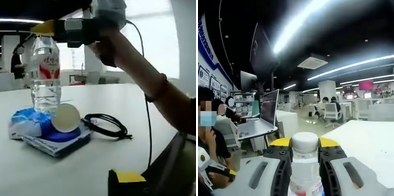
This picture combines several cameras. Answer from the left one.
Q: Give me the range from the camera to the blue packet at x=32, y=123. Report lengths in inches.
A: 11.3 in
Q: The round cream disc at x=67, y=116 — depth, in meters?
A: 0.340 m
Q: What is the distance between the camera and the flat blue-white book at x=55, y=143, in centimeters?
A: 27.9 cm
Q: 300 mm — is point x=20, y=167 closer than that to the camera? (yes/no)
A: yes
